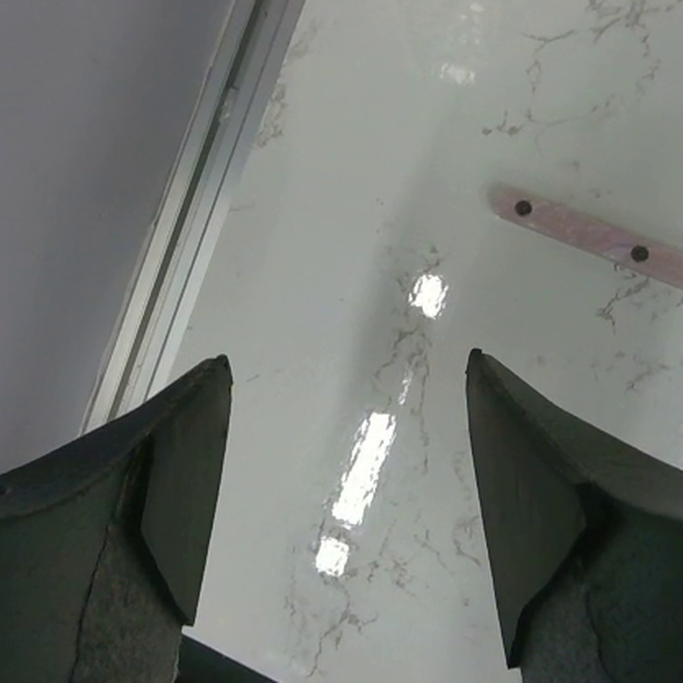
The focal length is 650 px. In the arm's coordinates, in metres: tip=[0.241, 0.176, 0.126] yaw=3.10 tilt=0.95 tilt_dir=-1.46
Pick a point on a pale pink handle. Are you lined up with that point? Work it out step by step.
Pale pink handle: pixel (546, 217)
Spot straight below the gripper: (408, 352)
Offset right in the picture ≈ 0.054 m
Offset up in the picture ≈ 0.052 m
Picture right, in the arm's axes = (cos(yaw), sin(yaw)) = (cos(3.10), sin(3.10)) = (-0.999, 0.042)
Picture up, in the arm's axes = (-sin(yaw), cos(yaw)) = (-0.042, -0.999)
Move = offset right × picture right + offset up × picture up = 0.054 × (-0.999, 0.042) + 0.052 × (-0.042, -0.999) = (-0.056, -0.050) m
Target = tip + move = (0.241, 0.176) + (-0.056, -0.050) = (0.185, 0.126) m
Length of the move = √((-0.056)² + (-0.050)²) = 0.075 m
Lined up (within 0.02 m)? 0.075 ≥ 0.02, so no
